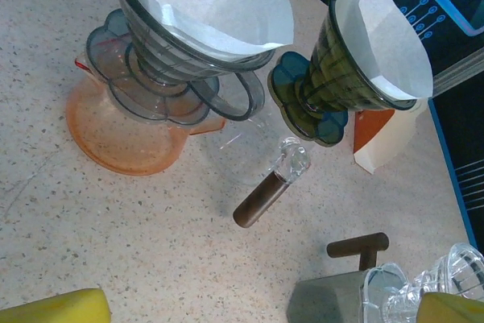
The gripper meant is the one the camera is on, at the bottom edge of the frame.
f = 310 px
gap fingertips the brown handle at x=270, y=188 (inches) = 7.4
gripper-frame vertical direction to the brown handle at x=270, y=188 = down
